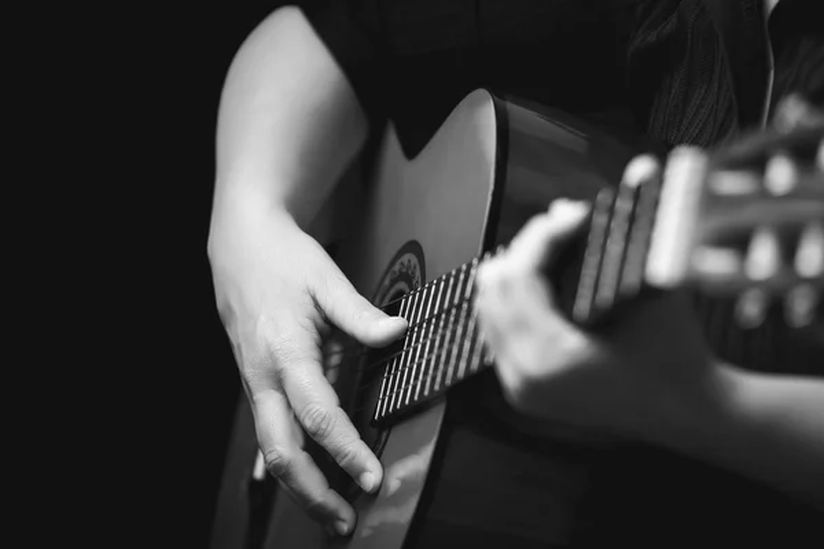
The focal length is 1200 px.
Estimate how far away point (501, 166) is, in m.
0.691
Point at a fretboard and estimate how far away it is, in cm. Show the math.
Position in the image: (456, 314)
Edges: (374, 413), (654, 216)
Span in pixels = √((654 - 374)² + (413 - 216)²) = 342 px
True span ≈ 18.0 cm
Distance from the camera = focal length × true span / span in pixels = 1200 × 18.0 / 342 = 63.2 cm
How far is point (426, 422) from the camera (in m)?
0.660
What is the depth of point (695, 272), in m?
0.458
